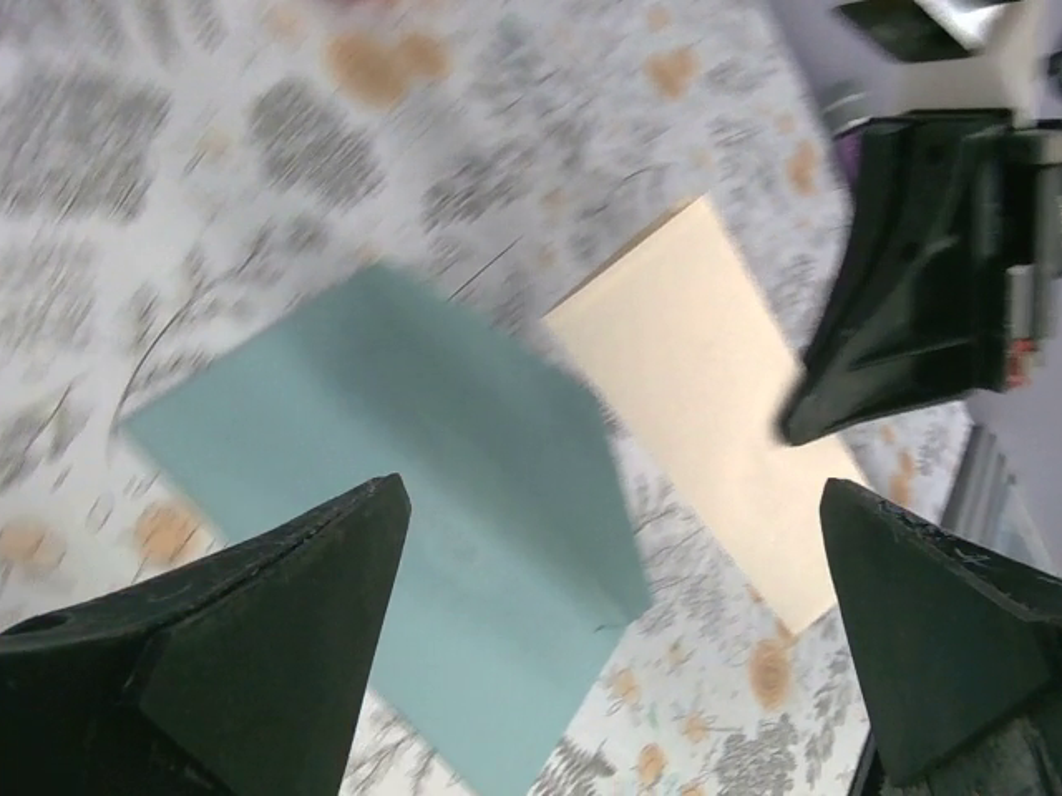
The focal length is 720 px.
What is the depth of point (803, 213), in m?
0.65
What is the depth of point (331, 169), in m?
0.33
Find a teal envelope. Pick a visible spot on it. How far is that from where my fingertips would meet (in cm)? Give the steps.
Where the fingertips would meet: pixel (608, 495), depth ≈ 14.9 cm
Teal envelope: pixel (379, 388), depth ≈ 31.2 cm
Forward = object depth - fingertip depth = 31.2 - 14.9 = 16.3 cm
Right of the fingertips ≈ -10.3 cm
Down from the fingertips ≈ -2.6 cm
Straight-line distance = √(forward² + right² + down²) = √(16.3² + (-10.3)² + (-2.6)²) = 19.5 cm
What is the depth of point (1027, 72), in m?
0.24
